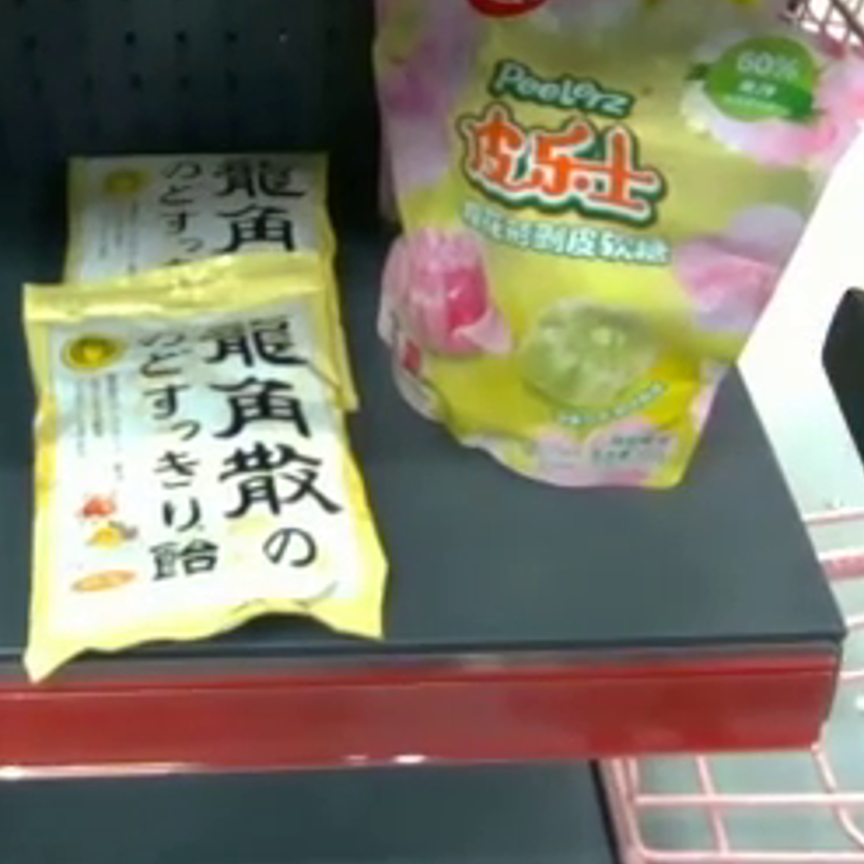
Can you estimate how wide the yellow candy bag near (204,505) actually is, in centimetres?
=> 11.3 centimetres
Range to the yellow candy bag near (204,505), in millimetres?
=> 410 millimetres
